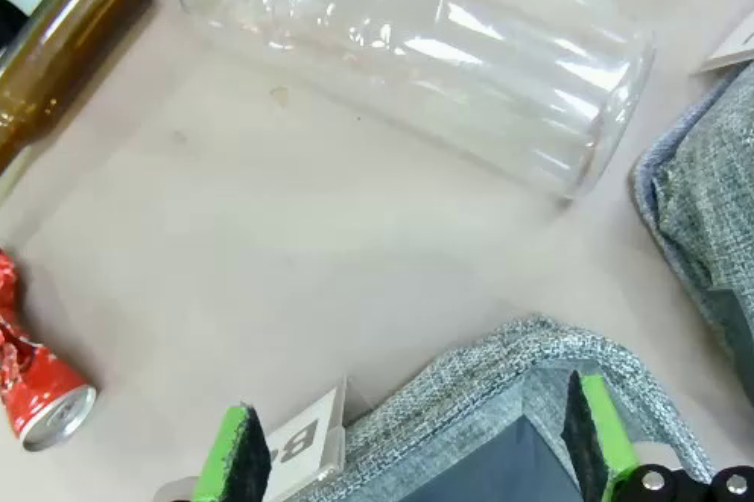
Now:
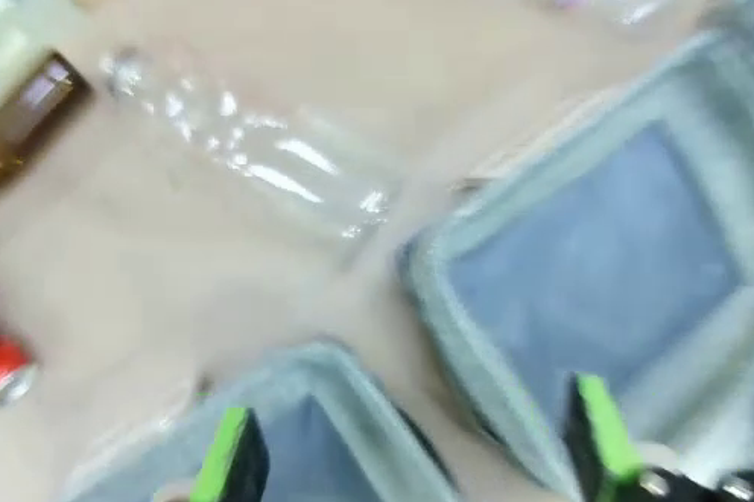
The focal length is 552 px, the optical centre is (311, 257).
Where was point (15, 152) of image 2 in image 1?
[53, 89]
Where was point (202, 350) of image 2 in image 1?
[345, 351]
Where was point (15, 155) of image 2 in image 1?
[52, 93]
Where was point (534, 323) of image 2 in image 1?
out of view
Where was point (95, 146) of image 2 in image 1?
[162, 66]
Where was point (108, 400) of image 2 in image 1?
[201, 435]
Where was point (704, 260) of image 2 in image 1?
out of view
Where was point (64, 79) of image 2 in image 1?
out of view
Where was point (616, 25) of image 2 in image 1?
out of view
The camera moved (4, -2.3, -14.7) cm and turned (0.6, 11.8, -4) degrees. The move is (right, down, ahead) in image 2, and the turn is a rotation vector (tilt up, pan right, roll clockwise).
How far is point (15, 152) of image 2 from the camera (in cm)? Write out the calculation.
Same point in image 1: (53, 89)
Lens distortion: too large to triangulate
Estimated depth ≈ 39.5 cm
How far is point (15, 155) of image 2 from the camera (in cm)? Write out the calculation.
Same point in image 1: (52, 93)
Lens distortion: too large to triangulate
Estimated depth ≈ 39.7 cm
